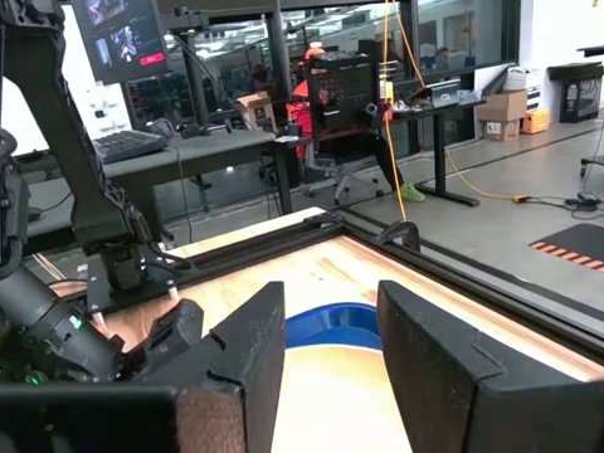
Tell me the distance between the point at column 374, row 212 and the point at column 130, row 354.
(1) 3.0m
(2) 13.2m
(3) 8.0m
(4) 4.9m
1
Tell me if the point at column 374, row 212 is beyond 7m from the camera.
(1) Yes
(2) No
2
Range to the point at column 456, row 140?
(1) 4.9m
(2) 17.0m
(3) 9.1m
1
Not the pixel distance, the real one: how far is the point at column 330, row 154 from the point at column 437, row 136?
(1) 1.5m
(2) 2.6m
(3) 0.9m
3
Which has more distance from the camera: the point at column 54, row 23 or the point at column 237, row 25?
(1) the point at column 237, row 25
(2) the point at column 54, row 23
1
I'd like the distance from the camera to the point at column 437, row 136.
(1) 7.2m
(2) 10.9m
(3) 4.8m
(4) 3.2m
4
